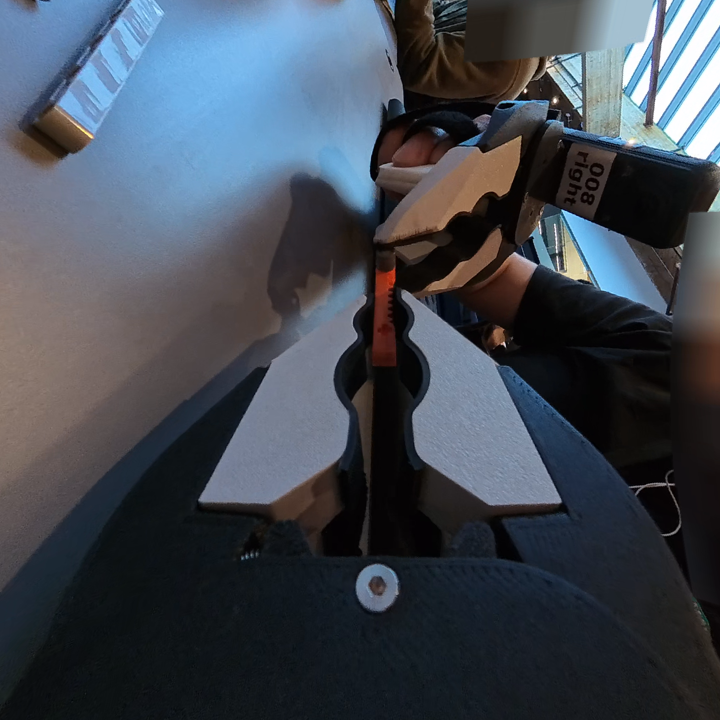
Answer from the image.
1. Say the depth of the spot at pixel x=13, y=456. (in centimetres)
7.0 centimetres, roughly.
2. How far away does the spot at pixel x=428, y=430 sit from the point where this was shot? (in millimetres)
Somewhere near 78 millimetres.
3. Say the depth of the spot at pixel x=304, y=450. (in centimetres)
I'd say 7.7 centimetres.
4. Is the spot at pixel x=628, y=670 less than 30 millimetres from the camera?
No
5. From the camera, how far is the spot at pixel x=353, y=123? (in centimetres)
Roughly 30.1 centimetres from the viewpoint.
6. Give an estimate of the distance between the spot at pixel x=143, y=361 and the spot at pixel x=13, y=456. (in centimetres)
Estimated: 3.0 centimetres.
